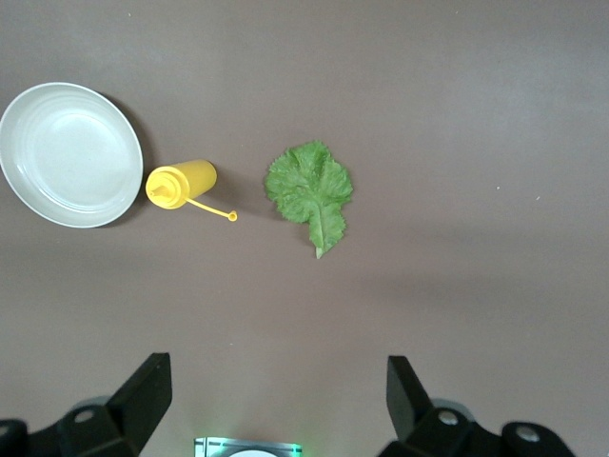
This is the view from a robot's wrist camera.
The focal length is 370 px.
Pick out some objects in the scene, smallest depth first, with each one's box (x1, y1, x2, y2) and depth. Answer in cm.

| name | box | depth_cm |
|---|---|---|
| yellow squeeze bottle | [146, 160, 238, 222] | 39.7 |
| green leaf | [265, 141, 353, 259] | 52.4 |
| white plate | [0, 83, 143, 228] | 52.5 |

